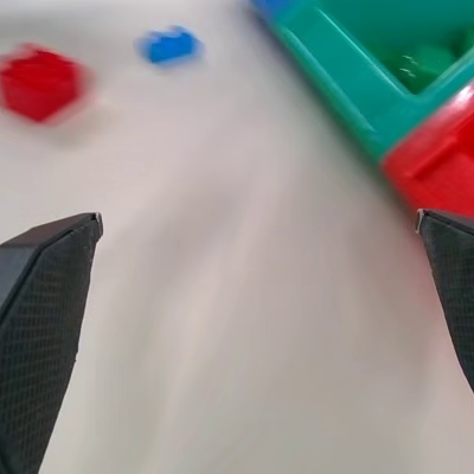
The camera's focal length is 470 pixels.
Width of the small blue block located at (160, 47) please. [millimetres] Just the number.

16

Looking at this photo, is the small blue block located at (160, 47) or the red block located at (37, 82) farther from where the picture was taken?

small blue block

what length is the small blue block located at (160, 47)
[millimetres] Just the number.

32

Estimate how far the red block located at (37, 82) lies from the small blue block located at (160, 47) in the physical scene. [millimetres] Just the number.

79

